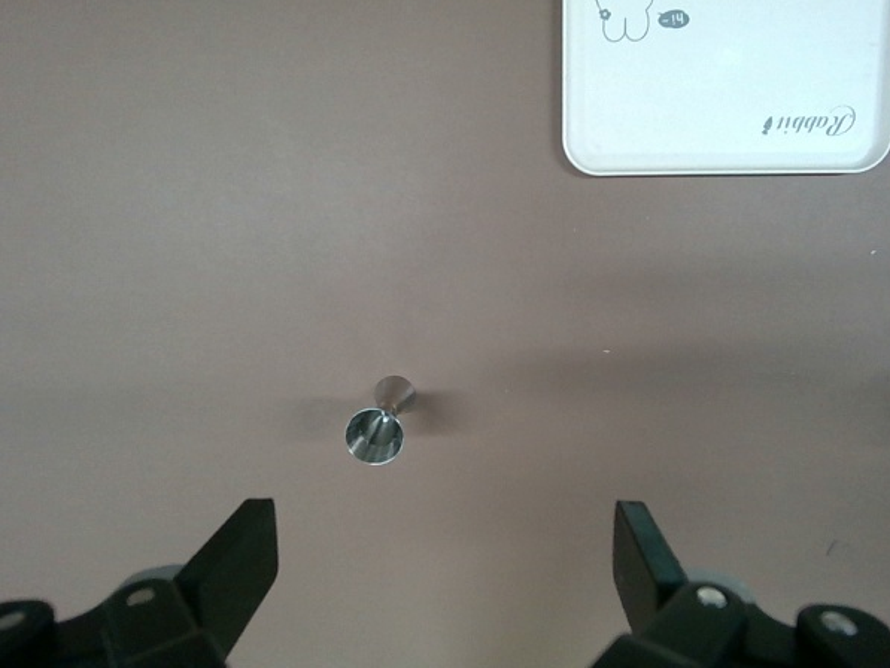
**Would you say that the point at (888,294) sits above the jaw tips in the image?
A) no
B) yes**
B)

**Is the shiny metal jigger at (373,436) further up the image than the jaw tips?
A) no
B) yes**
B)

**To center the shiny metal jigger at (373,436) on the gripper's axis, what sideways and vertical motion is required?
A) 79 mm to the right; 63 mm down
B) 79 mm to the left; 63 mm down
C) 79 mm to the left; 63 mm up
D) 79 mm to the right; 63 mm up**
B)

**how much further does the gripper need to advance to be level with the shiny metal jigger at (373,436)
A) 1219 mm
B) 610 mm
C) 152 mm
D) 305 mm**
D)

